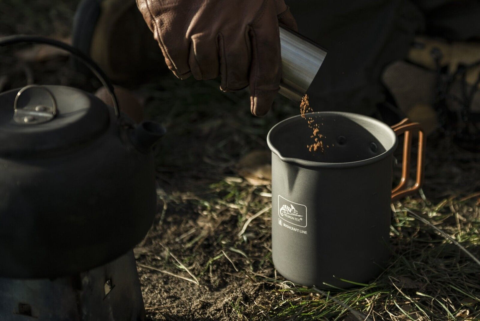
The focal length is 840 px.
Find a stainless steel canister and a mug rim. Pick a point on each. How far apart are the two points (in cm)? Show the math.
Stainless steel canister: pixel (298, 63), depth: about 62.1 cm
Mug rim: pixel (334, 164), depth: about 60.8 cm
Gap across the image: about 7.9 cm
Depth gap = 62.1 - 60.8 = 1.3 cm
Straight-line distance = sqrt(gap across the image^2 + depth gap^2) = sqrt(7.9^2 + 1.3^2) = 8.0 cm
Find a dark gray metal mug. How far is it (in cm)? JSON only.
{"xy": [336, 197], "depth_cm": 62.3}
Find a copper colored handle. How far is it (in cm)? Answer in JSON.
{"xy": [406, 158], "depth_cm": 70.5}
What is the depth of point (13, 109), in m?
0.560
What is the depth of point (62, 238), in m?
0.541
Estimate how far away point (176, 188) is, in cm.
84.6
